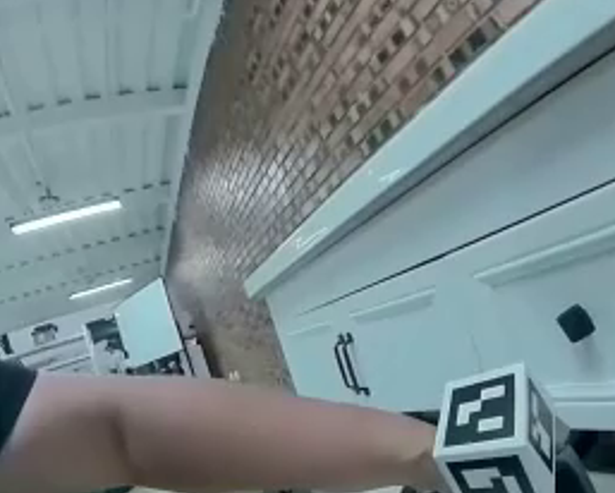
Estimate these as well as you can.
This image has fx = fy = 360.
Which of the long white ceiling lamp at [68, 216] and the surface at [477, 439] is the camera farther from?
The long white ceiling lamp at [68, 216]
Camera-to-surface at [139, 77] range?
2.68 metres
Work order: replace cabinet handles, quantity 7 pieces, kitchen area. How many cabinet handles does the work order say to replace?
7 pieces
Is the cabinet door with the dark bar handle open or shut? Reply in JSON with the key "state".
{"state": "shut"}
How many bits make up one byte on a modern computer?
Eight bits
Tell me the distance between the camera and the surface at [333, 22].
1.25 metres
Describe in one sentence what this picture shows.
A tilted view of a room shows a person's bare arm reaching past white cabinets, with a marker-covered cube near the hand and lit lamps on the ceiling.
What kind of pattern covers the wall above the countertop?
Rectangular bricks or tiles
depth of the surface at [245, 230]
2.33 metres
